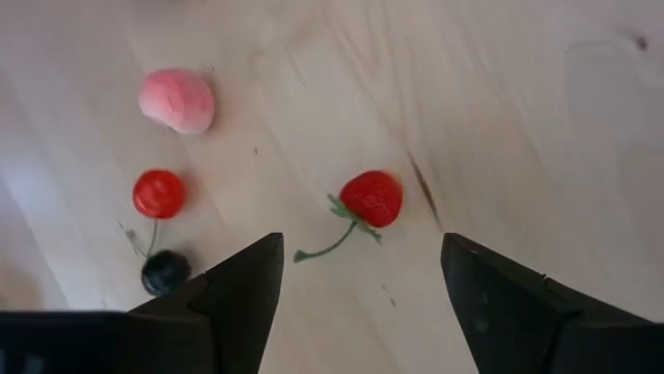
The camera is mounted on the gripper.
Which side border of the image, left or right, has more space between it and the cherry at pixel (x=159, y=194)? right
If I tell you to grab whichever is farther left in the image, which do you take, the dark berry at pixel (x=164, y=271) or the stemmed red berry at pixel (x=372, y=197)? the dark berry
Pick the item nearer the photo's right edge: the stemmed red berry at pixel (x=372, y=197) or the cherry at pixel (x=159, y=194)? the stemmed red berry
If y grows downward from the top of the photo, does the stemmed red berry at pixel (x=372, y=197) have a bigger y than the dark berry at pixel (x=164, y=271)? no
